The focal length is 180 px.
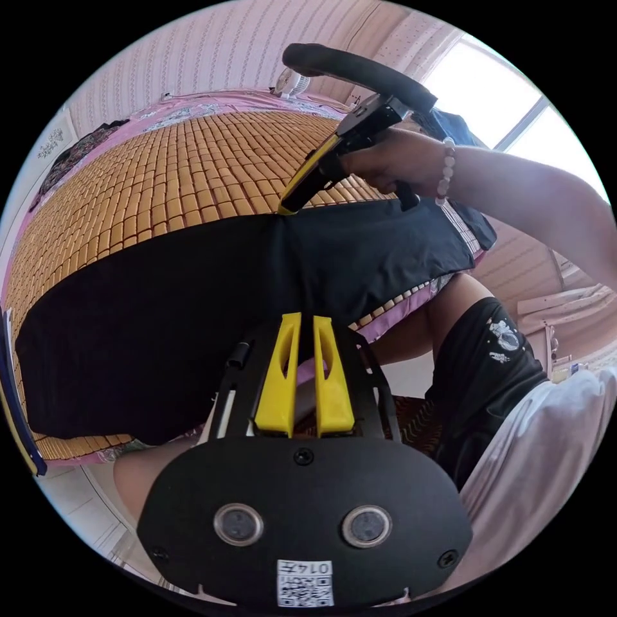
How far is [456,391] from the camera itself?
25.8cm

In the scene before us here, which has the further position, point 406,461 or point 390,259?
point 390,259

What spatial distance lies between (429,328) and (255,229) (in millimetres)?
487

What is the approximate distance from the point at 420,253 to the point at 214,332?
392 millimetres

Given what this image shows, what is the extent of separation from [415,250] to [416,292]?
0.090 m

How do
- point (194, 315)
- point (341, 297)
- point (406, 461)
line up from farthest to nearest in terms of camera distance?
point (341, 297) > point (194, 315) > point (406, 461)

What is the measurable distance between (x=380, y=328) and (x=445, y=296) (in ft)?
0.870

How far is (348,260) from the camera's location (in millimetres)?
256

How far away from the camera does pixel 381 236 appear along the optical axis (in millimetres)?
300

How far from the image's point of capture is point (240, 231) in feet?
0.736

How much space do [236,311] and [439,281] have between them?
17.89 inches

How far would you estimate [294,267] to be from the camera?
22.9 cm

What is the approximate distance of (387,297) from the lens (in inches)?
9.98

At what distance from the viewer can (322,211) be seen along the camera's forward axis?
0.928 feet

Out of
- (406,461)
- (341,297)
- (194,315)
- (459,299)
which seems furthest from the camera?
(459,299)

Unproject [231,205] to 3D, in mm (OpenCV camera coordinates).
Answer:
(-127, -175, 242)

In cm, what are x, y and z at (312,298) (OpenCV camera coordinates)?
(0.2, -2.0, 22.1)

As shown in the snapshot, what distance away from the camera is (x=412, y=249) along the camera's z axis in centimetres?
31.8

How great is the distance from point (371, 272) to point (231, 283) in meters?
0.198

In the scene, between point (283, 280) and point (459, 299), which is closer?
point (283, 280)

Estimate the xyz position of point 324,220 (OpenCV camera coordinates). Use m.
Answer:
(0.023, -0.155, 0.274)

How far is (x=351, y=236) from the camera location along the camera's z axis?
10.89 inches

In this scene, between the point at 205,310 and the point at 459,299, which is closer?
the point at 205,310
